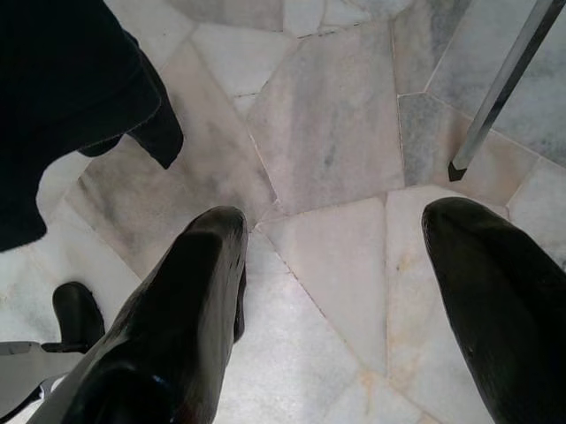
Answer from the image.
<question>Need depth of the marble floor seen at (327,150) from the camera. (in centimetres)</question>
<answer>around 62.0 cm</answer>
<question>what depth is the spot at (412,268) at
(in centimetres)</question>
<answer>around 62.2 cm</answer>
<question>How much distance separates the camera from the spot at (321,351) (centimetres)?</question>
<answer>around 61.6 cm</answer>
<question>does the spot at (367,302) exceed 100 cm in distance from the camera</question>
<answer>no</answer>
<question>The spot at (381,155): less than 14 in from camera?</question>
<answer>no</answer>
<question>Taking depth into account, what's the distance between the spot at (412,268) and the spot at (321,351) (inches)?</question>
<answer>around 8.4 in</answer>
